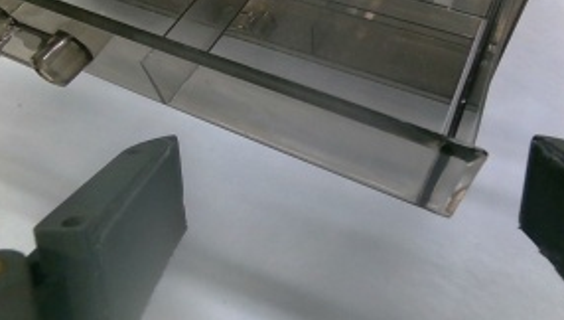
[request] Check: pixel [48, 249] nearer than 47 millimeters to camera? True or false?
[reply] False.
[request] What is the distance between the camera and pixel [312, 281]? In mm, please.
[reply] Around 154 millimeters.
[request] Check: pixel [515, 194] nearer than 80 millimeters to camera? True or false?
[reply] False.
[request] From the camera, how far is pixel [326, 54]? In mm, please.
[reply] Around 197 millimeters.
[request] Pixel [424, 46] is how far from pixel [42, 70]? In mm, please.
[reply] Around 135 millimeters.
